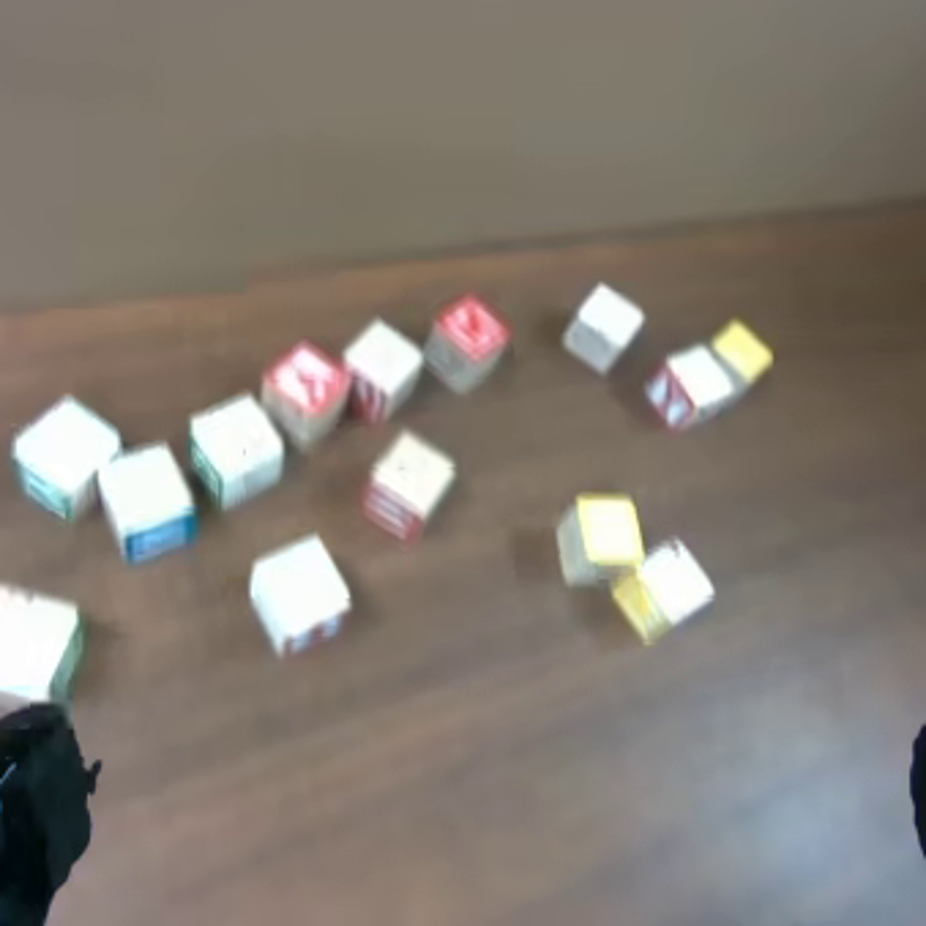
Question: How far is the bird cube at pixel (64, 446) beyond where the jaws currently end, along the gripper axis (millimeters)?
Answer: about 249 millimeters

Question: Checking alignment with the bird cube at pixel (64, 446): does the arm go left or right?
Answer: left

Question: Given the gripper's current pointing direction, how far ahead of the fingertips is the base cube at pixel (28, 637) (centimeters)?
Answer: about 18.3 centimeters

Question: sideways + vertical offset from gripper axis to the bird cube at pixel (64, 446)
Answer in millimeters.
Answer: left by 183 millimeters / down by 90 millimeters

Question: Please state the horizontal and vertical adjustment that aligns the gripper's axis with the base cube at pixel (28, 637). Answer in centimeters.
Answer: left by 17.6 centimeters / down by 13.3 centimeters

